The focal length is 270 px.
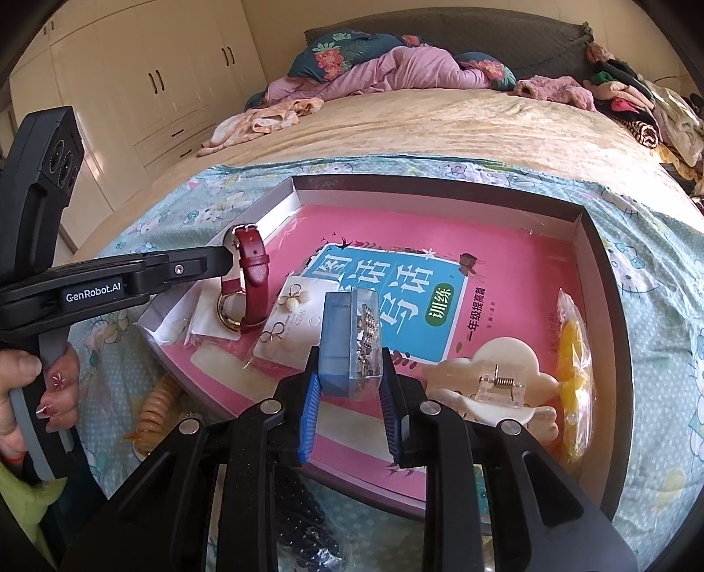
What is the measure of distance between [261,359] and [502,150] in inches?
17.45

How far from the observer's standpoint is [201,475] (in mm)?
51

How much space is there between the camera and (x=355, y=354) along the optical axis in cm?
9.9

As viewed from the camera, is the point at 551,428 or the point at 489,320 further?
the point at 489,320

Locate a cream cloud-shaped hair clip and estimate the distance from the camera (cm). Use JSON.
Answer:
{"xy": [493, 386], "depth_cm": 9.0}

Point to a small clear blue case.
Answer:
(349, 343)

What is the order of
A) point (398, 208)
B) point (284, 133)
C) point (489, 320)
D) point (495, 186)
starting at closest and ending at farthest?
point (489, 320)
point (495, 186)
point (398, 208)
point (284, 133)

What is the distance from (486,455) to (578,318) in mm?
87

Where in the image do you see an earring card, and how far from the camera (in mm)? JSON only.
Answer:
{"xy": [290, 325], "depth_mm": 162}

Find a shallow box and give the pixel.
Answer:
(589, 229)

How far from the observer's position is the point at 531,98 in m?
0.743

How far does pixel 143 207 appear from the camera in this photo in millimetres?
594

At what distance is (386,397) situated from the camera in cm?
8.8

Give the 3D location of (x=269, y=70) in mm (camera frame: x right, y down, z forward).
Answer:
(-819, -2250, 2002)

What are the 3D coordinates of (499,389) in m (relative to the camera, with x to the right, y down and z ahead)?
(0.059, 0.039, 0.089)

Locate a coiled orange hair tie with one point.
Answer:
[154, 413]

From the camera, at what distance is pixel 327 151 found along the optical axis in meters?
0.443

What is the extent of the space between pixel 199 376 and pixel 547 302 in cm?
24.2

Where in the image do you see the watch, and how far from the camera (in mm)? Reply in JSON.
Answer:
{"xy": [251, 281], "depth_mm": 153}

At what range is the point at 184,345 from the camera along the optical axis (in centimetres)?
18.5

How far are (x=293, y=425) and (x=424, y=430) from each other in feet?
0.126

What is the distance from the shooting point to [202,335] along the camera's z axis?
0.553 feet

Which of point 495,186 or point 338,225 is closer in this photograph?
point 495,186
